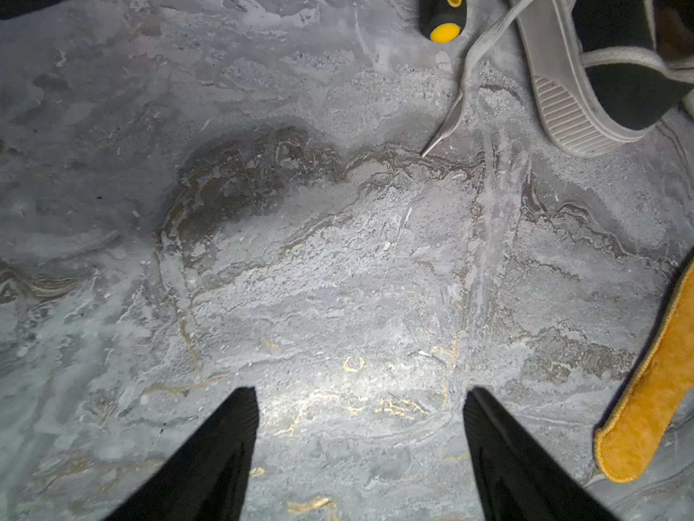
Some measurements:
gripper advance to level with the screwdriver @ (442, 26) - 161 millimetres
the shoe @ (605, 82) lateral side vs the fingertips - right
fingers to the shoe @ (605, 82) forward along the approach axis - 161 millimetres
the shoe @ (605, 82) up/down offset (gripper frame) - 82 millimetres up
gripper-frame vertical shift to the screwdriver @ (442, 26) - 112 millimetres up
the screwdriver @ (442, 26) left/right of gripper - right
